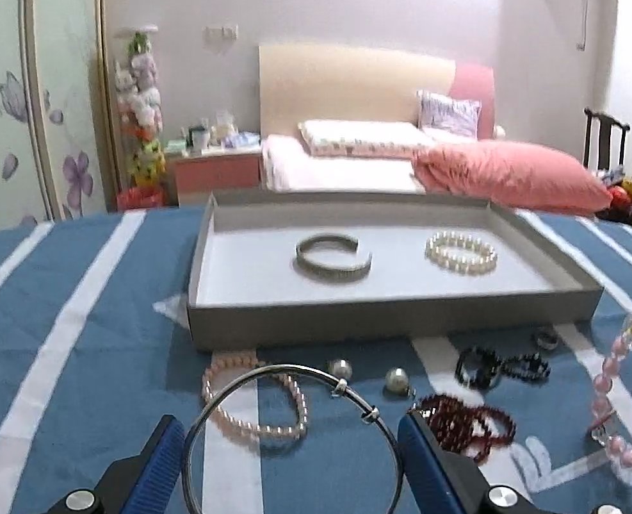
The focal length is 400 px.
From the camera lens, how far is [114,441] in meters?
0.165

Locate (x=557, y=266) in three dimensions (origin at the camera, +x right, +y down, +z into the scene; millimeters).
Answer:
(230, 0, 326)

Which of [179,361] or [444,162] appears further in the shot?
[444,162]

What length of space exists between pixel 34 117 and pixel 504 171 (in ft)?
5.551

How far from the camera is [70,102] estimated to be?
144.8cm

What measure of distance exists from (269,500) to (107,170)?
2223mm

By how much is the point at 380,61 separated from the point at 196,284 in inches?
86.68

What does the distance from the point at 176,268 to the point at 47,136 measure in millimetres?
1381

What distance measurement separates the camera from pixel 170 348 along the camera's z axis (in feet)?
0.759

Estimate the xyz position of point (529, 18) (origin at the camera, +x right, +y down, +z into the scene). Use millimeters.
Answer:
(1473, -1711, 2077)

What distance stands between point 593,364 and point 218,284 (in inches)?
11.61

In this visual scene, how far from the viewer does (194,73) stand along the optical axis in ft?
6.473

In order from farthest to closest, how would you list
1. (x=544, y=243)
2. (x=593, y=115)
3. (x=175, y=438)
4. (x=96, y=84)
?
(x=593, y=115) > (x=96, y=84) > (x=544, y=243) > (x=175, y=438)

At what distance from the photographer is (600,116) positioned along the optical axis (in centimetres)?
199.1

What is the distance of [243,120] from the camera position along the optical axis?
2.153 m

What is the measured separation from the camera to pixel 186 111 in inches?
80.98

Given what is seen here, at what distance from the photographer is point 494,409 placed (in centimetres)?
19.4

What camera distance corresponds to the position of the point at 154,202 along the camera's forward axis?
6.126 feet

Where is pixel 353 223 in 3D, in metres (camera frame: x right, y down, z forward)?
(0.038, -0.035, 0.409)

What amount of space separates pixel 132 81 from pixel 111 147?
1.413ft

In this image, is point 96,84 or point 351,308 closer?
point 351,308

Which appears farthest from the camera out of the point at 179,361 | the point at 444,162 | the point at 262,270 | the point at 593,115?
the point at 593,115

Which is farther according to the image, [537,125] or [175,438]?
[537,125]
